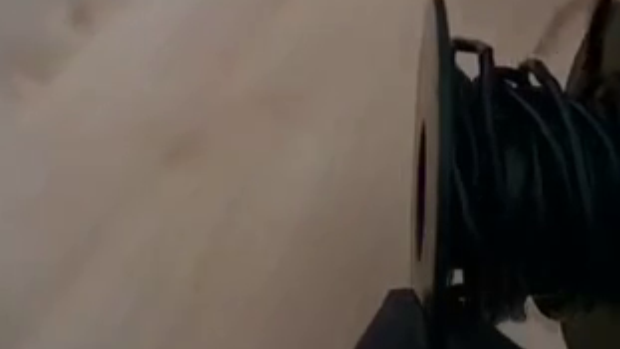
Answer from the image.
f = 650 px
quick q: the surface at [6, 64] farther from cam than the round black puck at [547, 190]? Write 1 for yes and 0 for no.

1

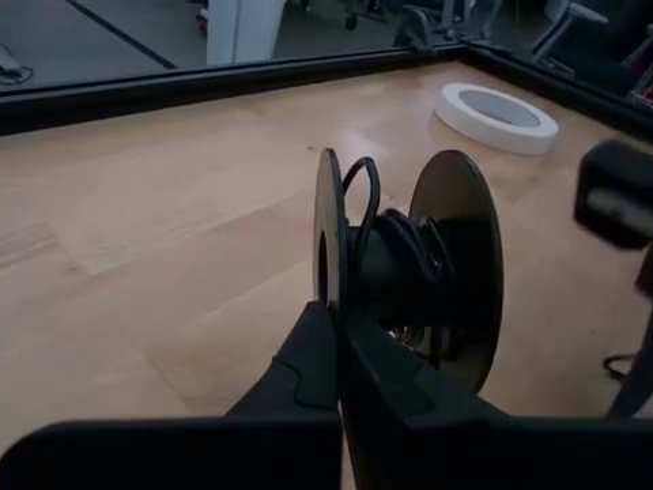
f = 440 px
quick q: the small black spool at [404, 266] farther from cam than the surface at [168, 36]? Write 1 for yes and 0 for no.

0

